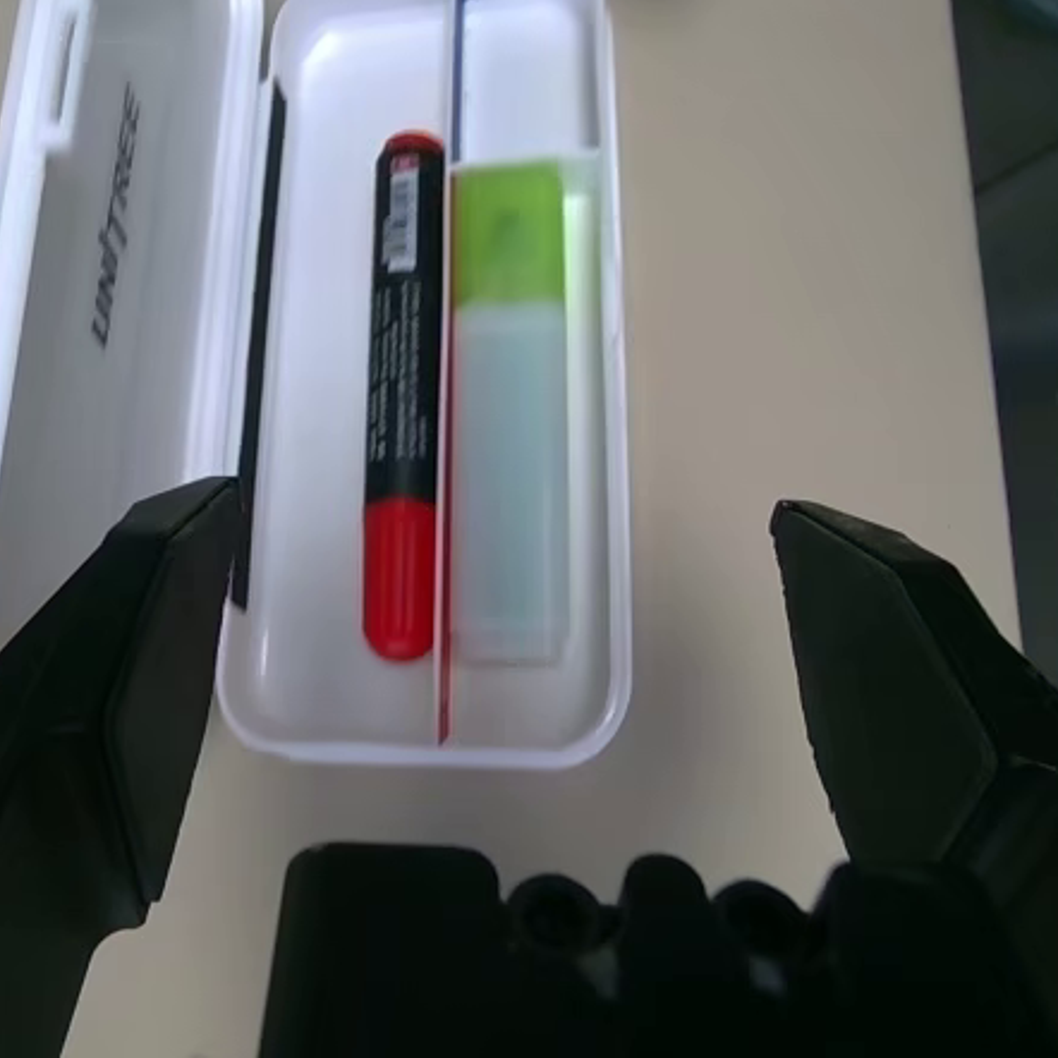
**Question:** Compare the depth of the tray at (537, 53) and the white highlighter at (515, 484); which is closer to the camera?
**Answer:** white highlighter

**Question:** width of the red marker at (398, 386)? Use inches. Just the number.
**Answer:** 0.7

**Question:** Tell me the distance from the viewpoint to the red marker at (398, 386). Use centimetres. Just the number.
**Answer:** 21.3

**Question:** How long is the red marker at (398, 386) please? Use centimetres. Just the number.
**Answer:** 12.6

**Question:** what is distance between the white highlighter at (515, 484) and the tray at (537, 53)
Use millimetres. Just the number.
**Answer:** 117

